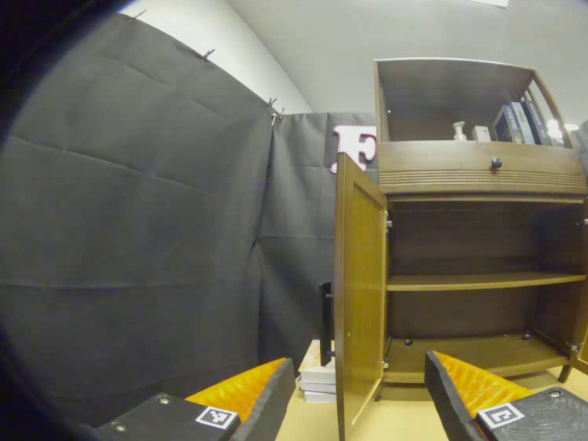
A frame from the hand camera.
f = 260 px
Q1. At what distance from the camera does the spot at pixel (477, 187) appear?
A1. Around 24.0 cm

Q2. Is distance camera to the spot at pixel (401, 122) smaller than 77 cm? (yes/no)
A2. Yes

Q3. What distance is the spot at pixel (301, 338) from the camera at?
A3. Around 53.5 cm

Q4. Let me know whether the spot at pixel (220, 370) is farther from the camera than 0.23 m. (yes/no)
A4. Yes

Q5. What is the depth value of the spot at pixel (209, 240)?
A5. Around 47.6 cm

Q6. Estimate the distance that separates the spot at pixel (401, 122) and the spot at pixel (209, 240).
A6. Around 48.5 cm

